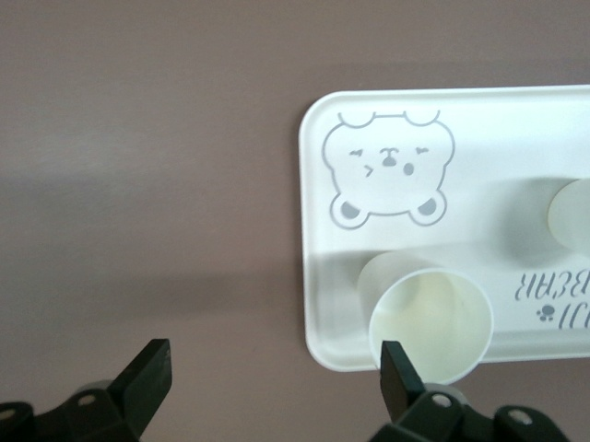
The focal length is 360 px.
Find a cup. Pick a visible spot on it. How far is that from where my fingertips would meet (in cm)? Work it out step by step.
Where the fingertips would meet: pixel (275, 359), depth ~ 16.4 cm
Cup: pixel (568, 216), depth ~ 27.9 cm
Ahead = object depth - fingertip depth = 27.9 - 16.4 = 11.5 cm
Right of the fingertips ~ 22.3 cm
Down from the fingertips ~ -6.9 cm
Distance = sqrt(ahead**2 + right**2 + down**2) = sqrt(11.5**2 + 22.3**2 + (-6.9)**2) = 26.0 cm
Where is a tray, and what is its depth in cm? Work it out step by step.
Pixel: (480, 158)
Opposite edges: (302, 232), (546, 226)
Apparent size = sqrt((546 - 302)**2 + (232 - 226)**2) = 244 px
Actual size ~ 20.1 cm
Distance = focal length * actual size / apparent size = 360 * 20.1 / 244 = 29.7 cm
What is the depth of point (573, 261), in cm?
29.8
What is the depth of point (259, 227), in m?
0.28
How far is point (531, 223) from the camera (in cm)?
29.1
